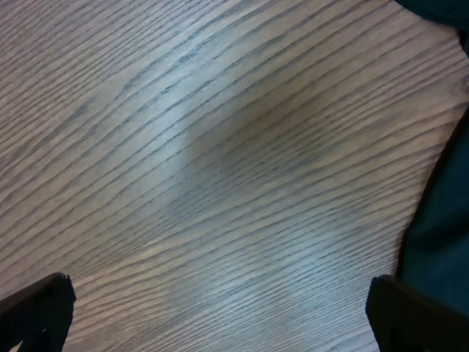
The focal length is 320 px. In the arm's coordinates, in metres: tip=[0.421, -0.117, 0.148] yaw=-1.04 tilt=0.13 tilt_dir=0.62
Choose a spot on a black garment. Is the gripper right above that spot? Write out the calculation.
Black garment: at (467, 264)
Where the gripper would land: (223, 161)
Error right in the picture ≈ 0.200 m
Error up in the picture ≈ -0.082 m
Picture right, in the arm's axes = (cos(yaw), sin(yaw)) = (cos(-1.04), sin(-1.04)) = (0.506, -0.862)
Picture up, in the arm's axes = (-sin(yaw), cos(yaw)) = (0.862, 0.506)
Move = error right * picture right + error up * picture up = 0.200 * (0.506, -0.862) + (-0.082) * (0.862, 0.506) = (0.031, -0.214) m
Target = tip + move = (0.421, -0.117) + (0.031, -0.214) = (0.452, -0.331) m
Distance to move = sqrt(0.031^2 + (-0.214)^2) = 0.216 m
Lined up (within 0.02 m)? 0.216 >= 0.02, so no
